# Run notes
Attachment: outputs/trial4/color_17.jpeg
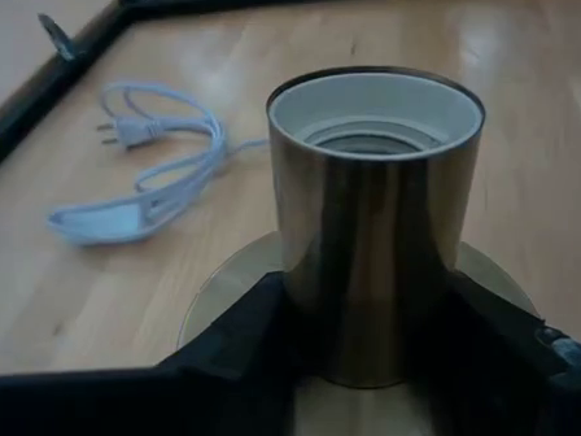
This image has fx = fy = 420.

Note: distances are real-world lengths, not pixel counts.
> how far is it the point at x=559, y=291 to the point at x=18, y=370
Approx. 292 mm
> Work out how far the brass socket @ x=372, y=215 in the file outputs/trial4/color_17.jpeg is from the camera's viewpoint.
Approx. 67 mm
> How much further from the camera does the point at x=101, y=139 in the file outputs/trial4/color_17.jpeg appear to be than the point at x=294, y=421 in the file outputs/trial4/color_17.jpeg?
Approx. 295 mm
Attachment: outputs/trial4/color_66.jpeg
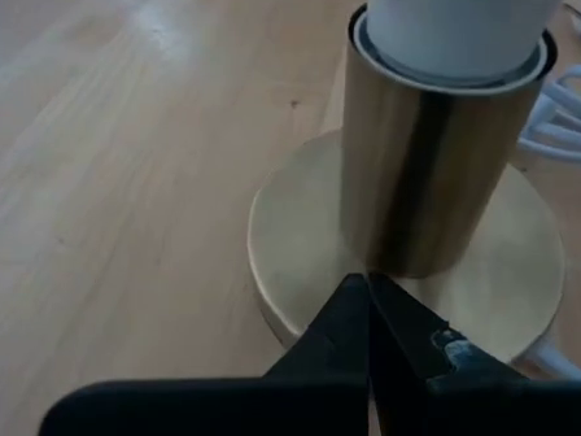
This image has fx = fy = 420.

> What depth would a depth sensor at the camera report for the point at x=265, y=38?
Approx. 249 mm
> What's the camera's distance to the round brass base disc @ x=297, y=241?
Approx. 116 mm
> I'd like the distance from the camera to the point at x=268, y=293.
Approx. 109 mm
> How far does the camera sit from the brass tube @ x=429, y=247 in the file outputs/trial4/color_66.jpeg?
Approx. 97 mm
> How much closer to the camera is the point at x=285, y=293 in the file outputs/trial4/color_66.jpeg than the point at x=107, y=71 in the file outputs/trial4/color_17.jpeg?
365 mm
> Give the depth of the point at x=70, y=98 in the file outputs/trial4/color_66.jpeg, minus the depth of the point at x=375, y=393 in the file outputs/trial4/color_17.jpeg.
128 mm
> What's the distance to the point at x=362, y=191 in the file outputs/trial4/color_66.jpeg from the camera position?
Approx. 93 mm
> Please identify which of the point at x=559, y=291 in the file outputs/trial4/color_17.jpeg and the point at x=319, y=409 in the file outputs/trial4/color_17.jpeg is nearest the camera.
The point at x=319, y=409 in the file outputs/trial4/color_17.jpeg
